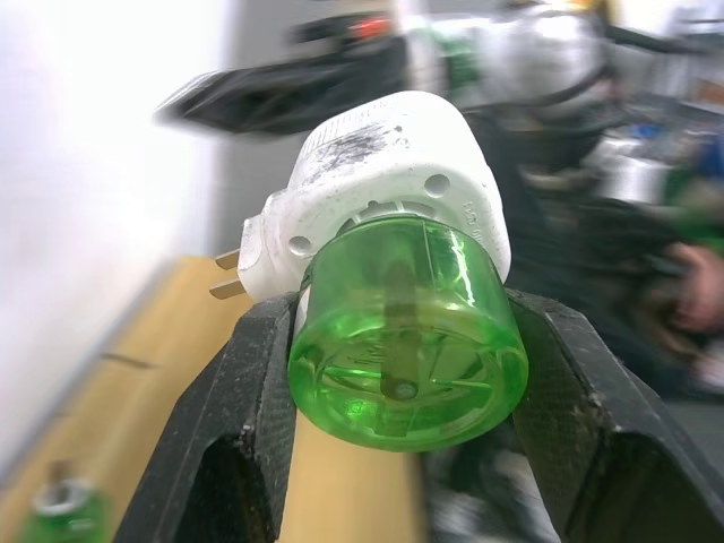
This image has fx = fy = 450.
1. What depth would a depth sensor at the camera report for the translucent green plastic bottle seen at (408, 361)?
Approx. 7.5 cm
2. Does a 2.6 cm opening suffice to grasp the translucent green plastic bottle seen at (408, 361) across its width?
No
